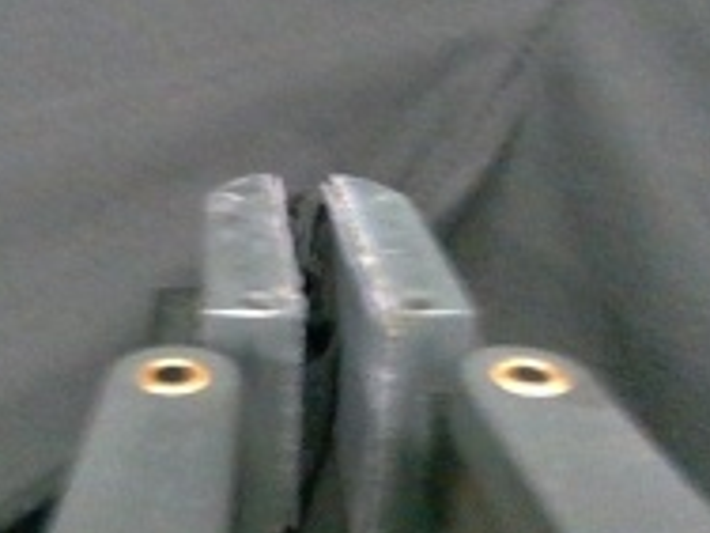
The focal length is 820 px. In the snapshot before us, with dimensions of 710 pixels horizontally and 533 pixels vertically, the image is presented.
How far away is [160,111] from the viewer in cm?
16.4

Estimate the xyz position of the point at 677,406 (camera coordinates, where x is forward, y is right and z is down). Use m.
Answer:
(0.127, 0.045, 0.019)

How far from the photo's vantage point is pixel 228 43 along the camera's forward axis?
0.172 metres

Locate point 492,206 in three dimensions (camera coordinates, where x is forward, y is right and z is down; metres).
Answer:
(0.158, 0.025, -0.012)

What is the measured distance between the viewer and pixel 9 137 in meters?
0.159

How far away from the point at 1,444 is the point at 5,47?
0.286 ft

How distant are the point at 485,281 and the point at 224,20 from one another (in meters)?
0.080

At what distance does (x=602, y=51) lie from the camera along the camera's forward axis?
0.171m

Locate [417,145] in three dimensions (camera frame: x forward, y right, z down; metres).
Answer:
(0.162, 0.012, -0.024)

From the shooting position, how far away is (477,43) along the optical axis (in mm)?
172

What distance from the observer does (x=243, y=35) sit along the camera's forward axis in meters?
0.172

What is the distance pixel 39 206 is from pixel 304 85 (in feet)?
0.192

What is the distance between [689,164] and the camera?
160mm

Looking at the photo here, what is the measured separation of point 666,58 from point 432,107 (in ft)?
0.157

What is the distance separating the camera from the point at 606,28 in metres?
0.174

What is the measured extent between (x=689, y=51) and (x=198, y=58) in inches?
3.91

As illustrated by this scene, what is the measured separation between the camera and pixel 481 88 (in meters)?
0.167

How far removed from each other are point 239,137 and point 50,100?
0.042 m
